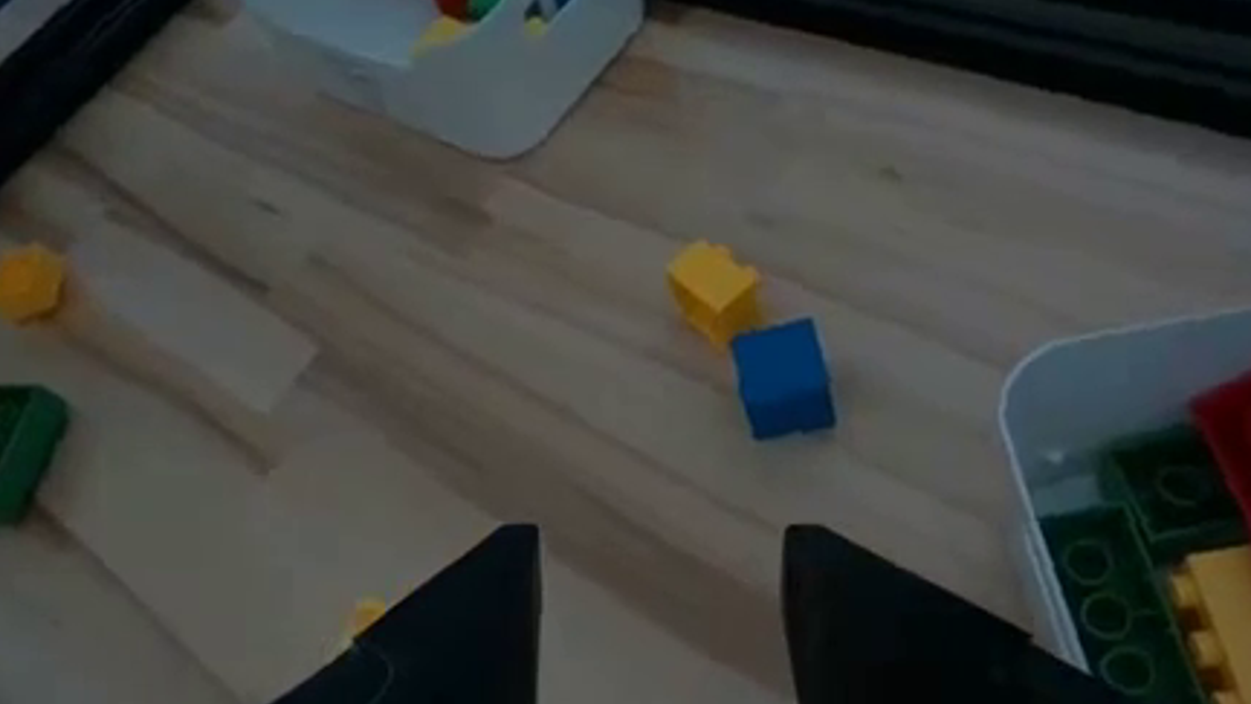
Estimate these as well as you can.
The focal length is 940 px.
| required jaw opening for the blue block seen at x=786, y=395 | 3.1 centimeters |
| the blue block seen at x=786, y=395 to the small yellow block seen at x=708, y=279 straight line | 5.9 centimeters |
